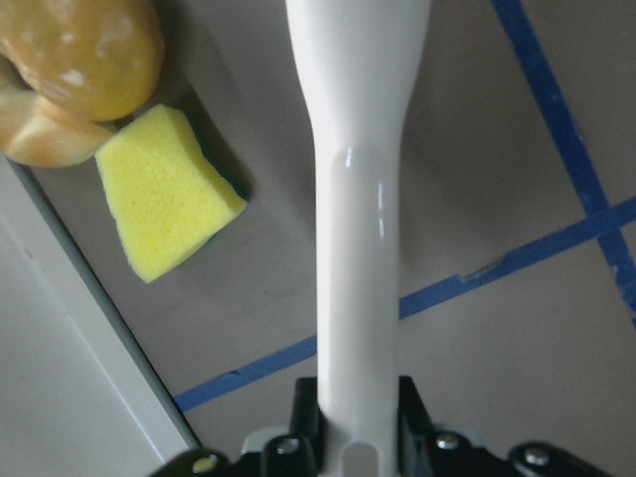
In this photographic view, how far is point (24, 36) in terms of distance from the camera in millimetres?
190

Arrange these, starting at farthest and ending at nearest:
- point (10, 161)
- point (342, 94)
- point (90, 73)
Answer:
1. point (10, 161)
2. point (90, 73)
3. point (342, 94)

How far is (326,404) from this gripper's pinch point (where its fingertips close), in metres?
0.034

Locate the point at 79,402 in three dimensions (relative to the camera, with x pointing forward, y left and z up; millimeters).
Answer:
(257, 138, -94)

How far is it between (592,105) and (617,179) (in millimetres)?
32

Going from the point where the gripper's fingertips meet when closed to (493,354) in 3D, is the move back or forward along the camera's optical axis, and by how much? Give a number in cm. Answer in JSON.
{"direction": "forward", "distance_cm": 5.6}

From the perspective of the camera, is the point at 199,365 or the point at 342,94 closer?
the point at 342,94

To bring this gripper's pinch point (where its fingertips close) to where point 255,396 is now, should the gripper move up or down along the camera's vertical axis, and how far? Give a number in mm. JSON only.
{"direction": "down", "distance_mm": 24}

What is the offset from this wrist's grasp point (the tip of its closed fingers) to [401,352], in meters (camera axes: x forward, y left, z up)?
(0.065, -0.027, 0.003)

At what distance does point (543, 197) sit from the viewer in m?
0.193

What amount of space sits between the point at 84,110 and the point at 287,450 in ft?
0.540

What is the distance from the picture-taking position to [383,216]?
125mm

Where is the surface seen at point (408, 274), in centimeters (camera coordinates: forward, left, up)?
(21.3, -3.9, -1.8)

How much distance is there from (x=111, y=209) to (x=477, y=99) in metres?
0.167

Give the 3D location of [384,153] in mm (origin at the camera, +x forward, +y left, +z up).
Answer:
(125, -16, 22)

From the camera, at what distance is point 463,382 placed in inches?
8.73

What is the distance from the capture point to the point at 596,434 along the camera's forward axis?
0.219 m

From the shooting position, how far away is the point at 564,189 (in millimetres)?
193

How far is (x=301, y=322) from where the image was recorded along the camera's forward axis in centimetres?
22.8

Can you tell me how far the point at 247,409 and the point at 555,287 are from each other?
0.538 ft

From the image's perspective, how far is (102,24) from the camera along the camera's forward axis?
0.184m

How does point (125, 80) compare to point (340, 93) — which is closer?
point (340, 93)

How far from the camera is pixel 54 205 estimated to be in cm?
23.2

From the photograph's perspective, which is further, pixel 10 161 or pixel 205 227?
pixel 10 161

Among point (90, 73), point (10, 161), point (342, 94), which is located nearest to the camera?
point (342, 94)

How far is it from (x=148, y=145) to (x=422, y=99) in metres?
0.119

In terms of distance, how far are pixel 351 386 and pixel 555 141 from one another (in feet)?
0.449
